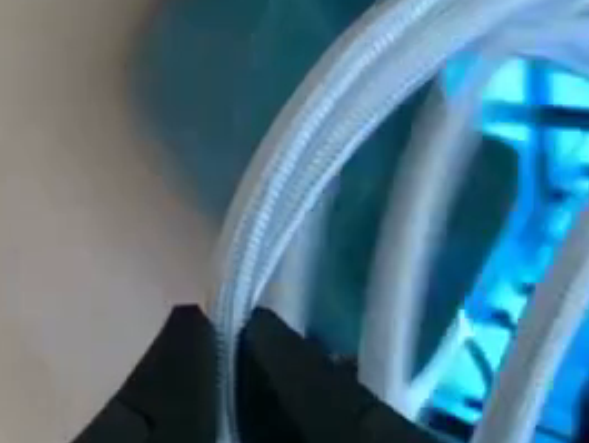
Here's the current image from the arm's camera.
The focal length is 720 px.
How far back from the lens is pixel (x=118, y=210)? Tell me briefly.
Close to 29.1 centimetres.
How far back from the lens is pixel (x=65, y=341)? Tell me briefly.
Close to 28.1 centimetres.
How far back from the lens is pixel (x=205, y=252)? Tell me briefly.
Close to 33.8 centimetres.
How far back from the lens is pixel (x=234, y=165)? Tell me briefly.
Close to 25.0 centimetres.
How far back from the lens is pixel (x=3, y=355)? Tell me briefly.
Close to 25.8 centimetres.
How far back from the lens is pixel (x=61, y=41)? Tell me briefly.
Close to 25.6 centimetres.
